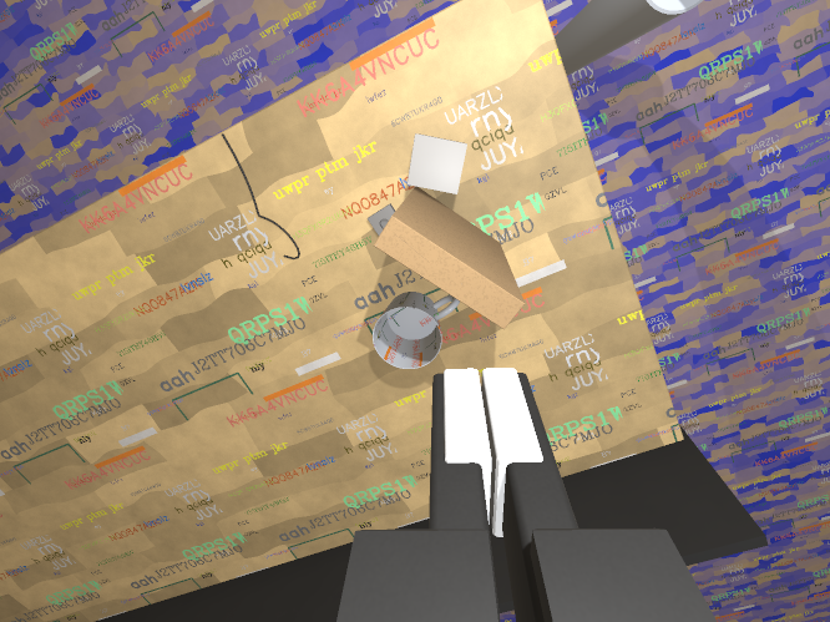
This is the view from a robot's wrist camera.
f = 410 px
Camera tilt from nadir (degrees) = 24
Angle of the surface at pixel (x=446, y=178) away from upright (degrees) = 90
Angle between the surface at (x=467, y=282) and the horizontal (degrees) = 0
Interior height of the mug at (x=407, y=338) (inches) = 3
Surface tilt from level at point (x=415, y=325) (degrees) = 0
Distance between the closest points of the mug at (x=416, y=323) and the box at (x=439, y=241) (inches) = 2
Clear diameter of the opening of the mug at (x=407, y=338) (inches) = 4
